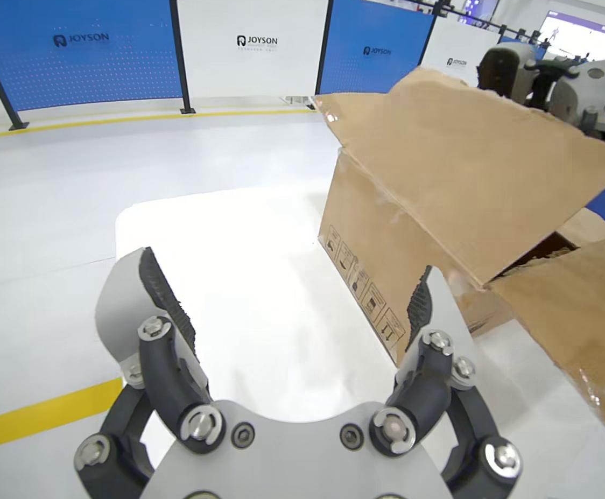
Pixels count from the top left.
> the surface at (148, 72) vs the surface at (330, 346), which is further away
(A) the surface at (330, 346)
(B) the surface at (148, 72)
B
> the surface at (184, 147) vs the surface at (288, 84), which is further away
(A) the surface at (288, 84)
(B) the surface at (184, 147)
A
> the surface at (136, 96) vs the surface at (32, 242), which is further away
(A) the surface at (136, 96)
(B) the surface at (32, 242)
A
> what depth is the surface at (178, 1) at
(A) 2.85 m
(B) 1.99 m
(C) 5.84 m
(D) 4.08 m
B
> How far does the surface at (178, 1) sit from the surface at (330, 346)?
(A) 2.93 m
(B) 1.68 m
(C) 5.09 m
A
